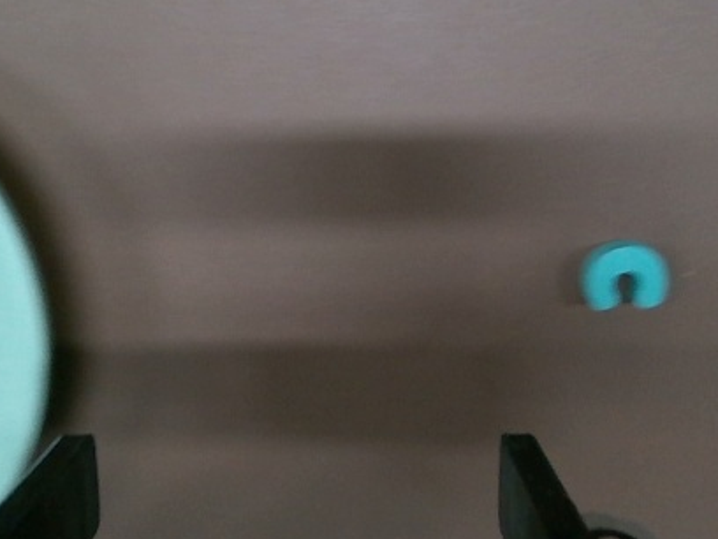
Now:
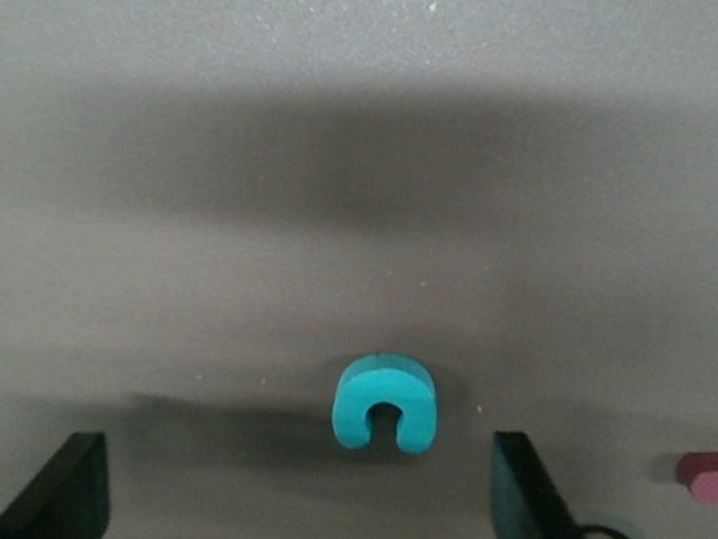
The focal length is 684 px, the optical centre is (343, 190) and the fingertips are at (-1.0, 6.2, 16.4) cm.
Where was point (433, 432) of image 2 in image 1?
[666, 291]
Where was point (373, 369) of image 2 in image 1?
[614, 249]
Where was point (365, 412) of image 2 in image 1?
[612, 281]
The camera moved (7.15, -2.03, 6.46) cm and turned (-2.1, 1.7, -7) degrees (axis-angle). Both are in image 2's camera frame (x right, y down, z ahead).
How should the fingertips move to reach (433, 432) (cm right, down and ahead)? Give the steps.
Match in image 1: (666, 291)
Lens distortion: small
Corrected for the turn = (666, 291) rotated by (2.1, -1.7, 7) degrees = (627, 301)
Parallax in x = 627 - 433 = 194 px
Pixels from centre = 627 - 343 = 284 px
Depth = (focal length × move right - pixels from centre × move ahead) / parallax = (684 × 7.15 - 284 × 6.46) / 194 = (4890.6 - 1834.64) / 194 = 3055.96 / 194 = 15.8 cm
Right of the camera = (x - centre x) × depth / focal length = (433 - 343) × 15.8 / 684 = 2.1 cm
Down from the camera = (y - centre y) × depth / focal length = (432 - 190) × 15.8 / 684 = 5.6 cm
Offset = (right, down, depth) - fingertips = (2.1, 5.6, 15.8) - (-1.0, 6.2, 16.4) = (3.1, -0.6, -0.6) cm
Would closing now pinch that exact spot? maybe
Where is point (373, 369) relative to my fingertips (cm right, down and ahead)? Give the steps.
Match in image 1: (614, 249)
Lens distortion: small
Corrected for the turn = (614, 249) rotated by (2.1, -1.7, 7) degrees = (582, 254)
Parallax in x = 582 - 373 = 209 px
Pixels from centre = 582 - 343 = 239 px
Depth = (focal length × move right - pixels from centre × move ahead) / parallax = (684 × 7.15 - 239 × 6.46) / 209 = (4890.6 - 1543.94) / 209 = 3346.66 / 209 = 16.0 cm
Right of the camera = (x - centre x) × depth / focal length = (373 - 343) × 16.0 / 684 = 0.7 cm
Down from the camera = (y - centre y) × depth / focal length = (369 - 190) × 16.0 / 684 = 4.2 cm
Offset = (right, down, depth) - fingertips = (0.7, 4.2, 16.0) - (-1.0, 6.2, 16.4) = (1.7, -2.0, -0.4) cm
Would closing now pinch that exact spot? no
